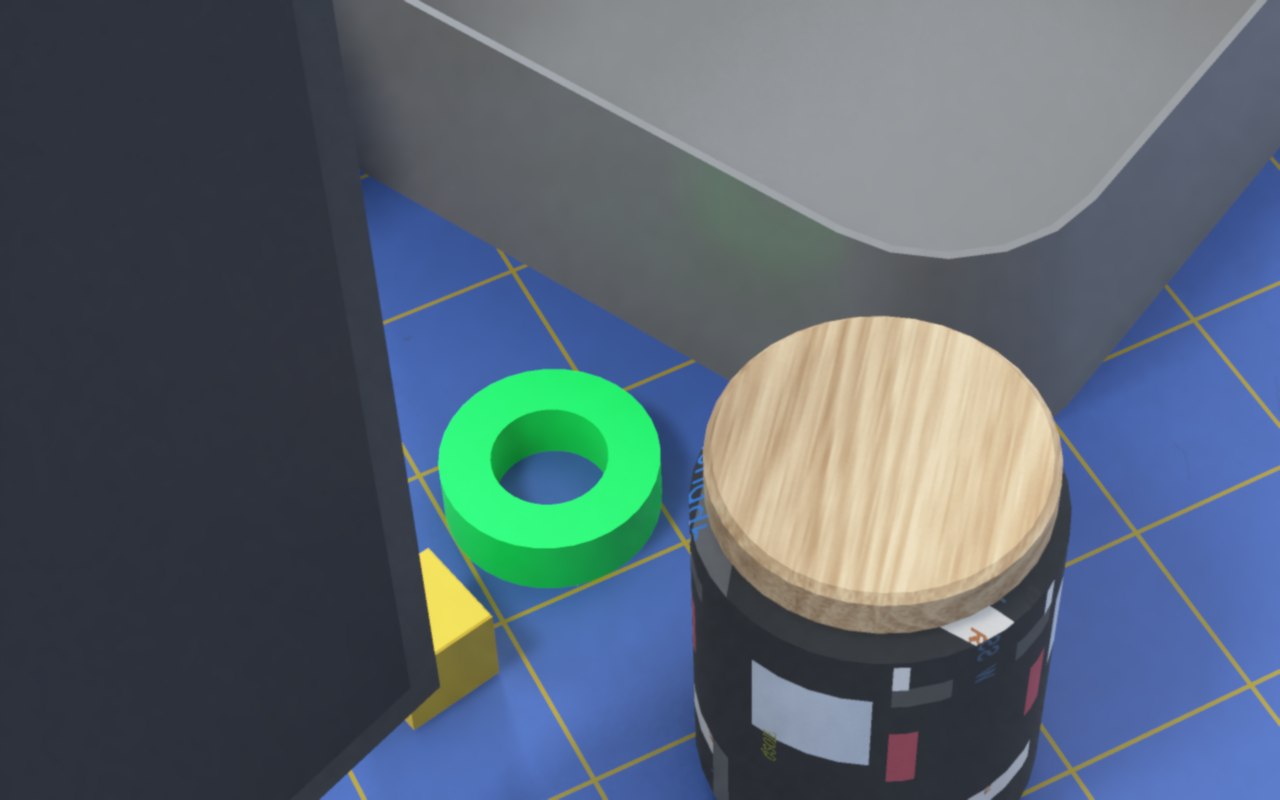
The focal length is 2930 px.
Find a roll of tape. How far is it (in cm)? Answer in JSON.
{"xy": [555, 530], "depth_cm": 77.3}
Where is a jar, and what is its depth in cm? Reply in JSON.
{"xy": [875, 568], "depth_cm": 63.6}
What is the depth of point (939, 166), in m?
0.869
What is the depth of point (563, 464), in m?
0.810
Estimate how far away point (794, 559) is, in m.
0.638
